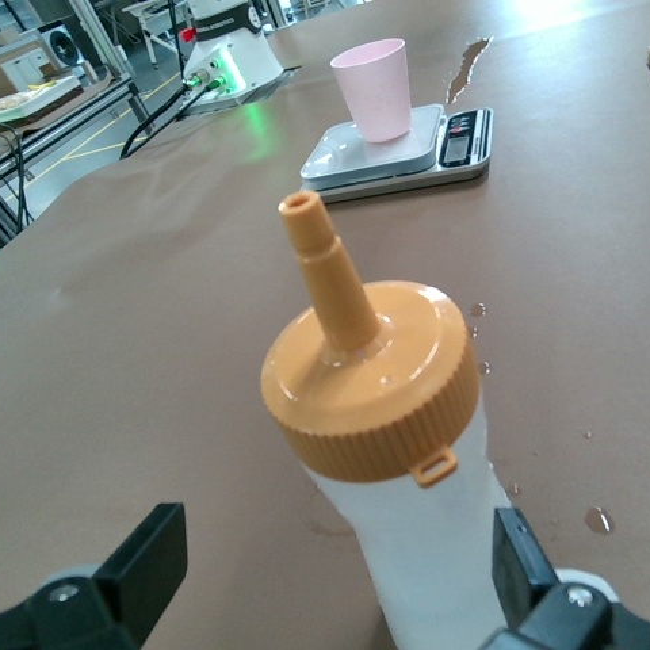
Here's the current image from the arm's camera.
Operator: what length is the cup
(A) 199 mm
(B) 101 mm
Robot: (B)
Operator: Edge to edge, how wide is the cup?
(A) 35 mm
(B) 64 mm
Robot: (B)
Operator: Which is at less depth: the cap at (370,382) or the scale at (446,149)?
(A) the cap
(B) the scale
Robot: (A)
